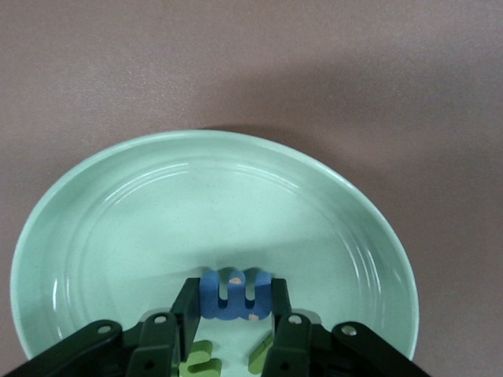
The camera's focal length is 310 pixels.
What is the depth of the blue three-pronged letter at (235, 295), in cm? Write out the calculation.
Real span ≈ 2.3 cm
Edge pixels: (235, 318), (236, 271)
Span in pixels = √((236 - 235)² + (318 - 271)²) = 47 px
Depth = focal length × real span / span in pixels = 310 × 2.3 / 47 = 15.2 cm
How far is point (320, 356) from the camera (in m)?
0.106
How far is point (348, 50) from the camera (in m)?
0.136
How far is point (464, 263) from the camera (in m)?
0.165
